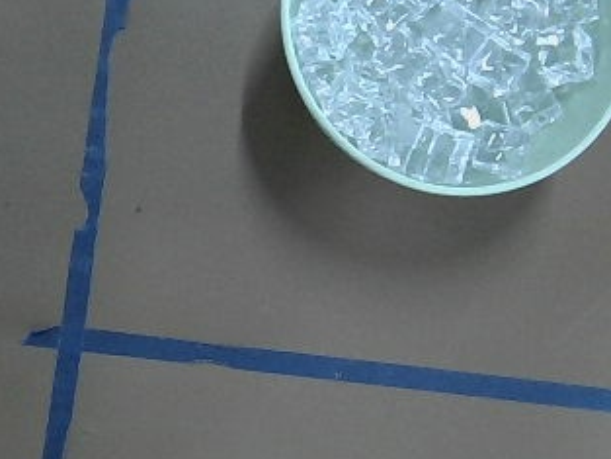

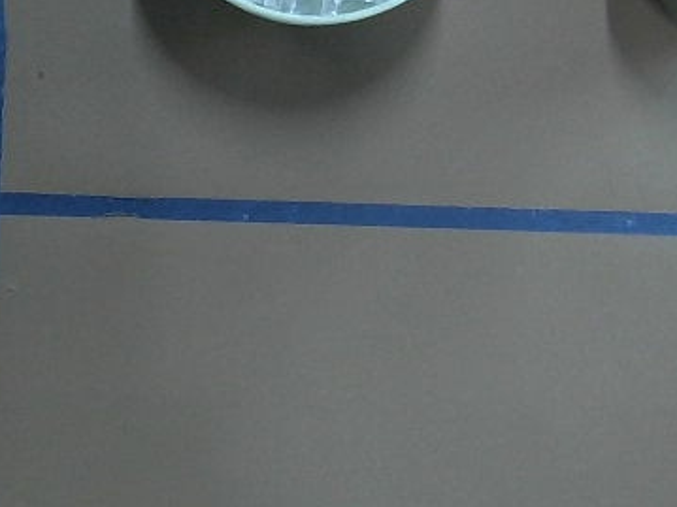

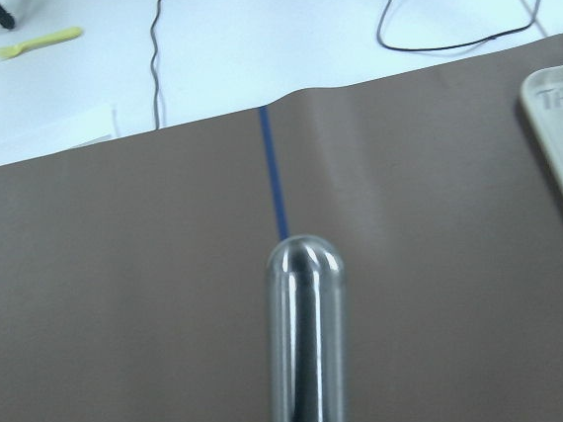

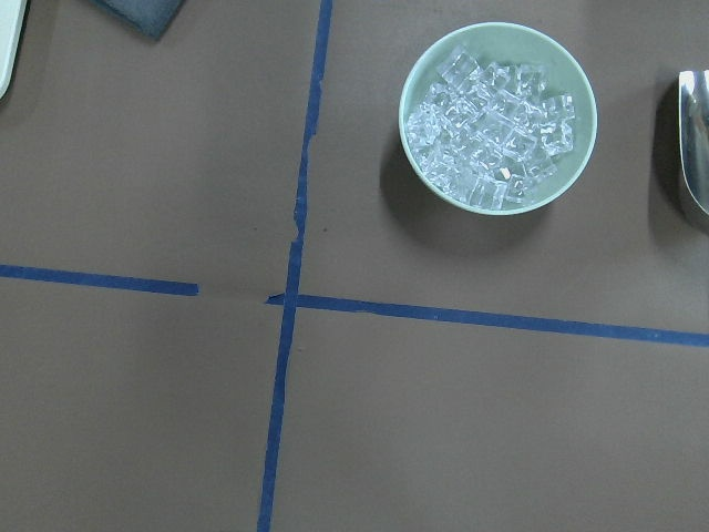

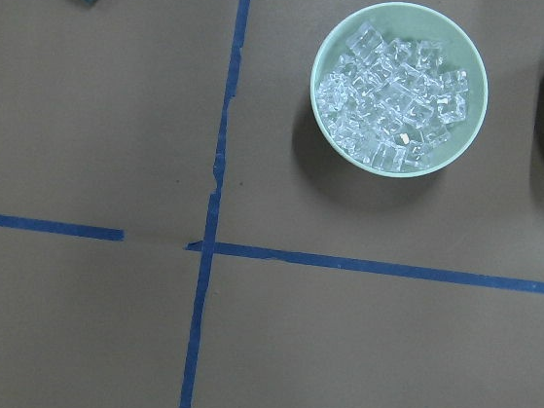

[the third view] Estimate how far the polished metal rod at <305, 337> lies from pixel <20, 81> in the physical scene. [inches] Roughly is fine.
34 in
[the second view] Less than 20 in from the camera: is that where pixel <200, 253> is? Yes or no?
yes
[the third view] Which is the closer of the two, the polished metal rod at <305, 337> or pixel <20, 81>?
the polished metal rod at <305, 337>
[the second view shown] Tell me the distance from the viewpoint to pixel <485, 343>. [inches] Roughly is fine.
16 in
